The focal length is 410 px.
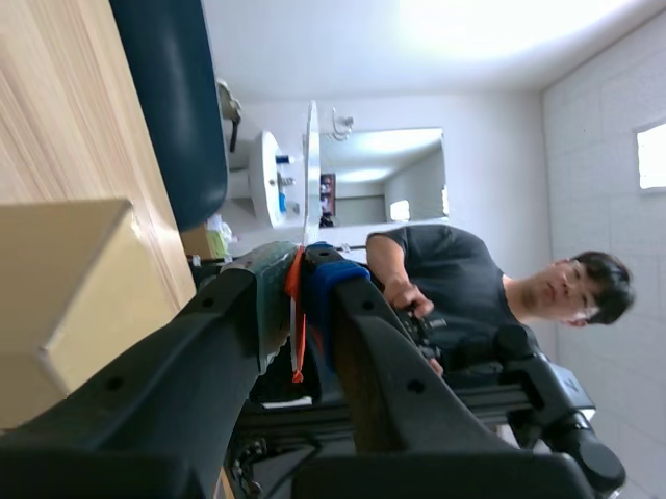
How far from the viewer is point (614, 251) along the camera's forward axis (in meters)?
2.116

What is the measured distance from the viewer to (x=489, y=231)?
259.3 centimetres

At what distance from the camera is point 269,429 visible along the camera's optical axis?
0.815 metres

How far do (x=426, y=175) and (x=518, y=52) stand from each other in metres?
0.952

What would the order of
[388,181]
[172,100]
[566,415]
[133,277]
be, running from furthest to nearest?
[388,181]
[566,415]
[172,100]
[133,277]

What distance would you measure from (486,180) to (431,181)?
357mm

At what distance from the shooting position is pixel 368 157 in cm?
286.3

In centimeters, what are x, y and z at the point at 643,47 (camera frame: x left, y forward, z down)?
(-140.8, 185.5, -92.7)

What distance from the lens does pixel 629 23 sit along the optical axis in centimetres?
183.2

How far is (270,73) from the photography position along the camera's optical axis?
7.195 ft

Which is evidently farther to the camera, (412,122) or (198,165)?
(412,122)

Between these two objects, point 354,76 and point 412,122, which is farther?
point 412,122

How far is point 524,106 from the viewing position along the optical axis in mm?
2580

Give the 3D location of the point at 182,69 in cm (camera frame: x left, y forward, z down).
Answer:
(20.2, 52.0, -23.0)

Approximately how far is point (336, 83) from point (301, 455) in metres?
2.055

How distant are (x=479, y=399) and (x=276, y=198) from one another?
1.846 metres

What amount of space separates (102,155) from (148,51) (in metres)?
0.180

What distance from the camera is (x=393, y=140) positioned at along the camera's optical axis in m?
2.675

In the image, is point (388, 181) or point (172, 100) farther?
point (388, 181)

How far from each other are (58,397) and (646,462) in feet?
8.911

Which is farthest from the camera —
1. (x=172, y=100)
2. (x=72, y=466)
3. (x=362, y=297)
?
(x=172, y=100)

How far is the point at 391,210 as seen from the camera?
304.7cm

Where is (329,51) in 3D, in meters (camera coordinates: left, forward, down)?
(0.048, 1.990, -0.965)
